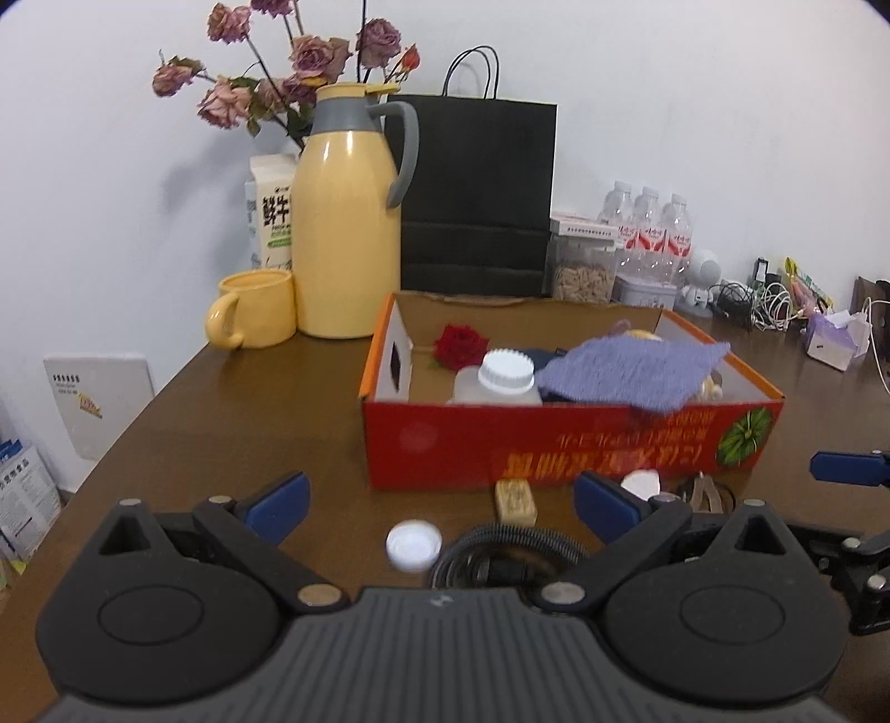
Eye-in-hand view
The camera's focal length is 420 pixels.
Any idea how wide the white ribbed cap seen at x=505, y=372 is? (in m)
0.04 m
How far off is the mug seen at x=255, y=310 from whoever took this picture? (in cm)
45 cm
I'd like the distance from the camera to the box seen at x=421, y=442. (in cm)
25 cm
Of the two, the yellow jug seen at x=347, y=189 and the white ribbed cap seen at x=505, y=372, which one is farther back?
The yellow jug
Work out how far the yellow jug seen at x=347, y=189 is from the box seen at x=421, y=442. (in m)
0.32 m
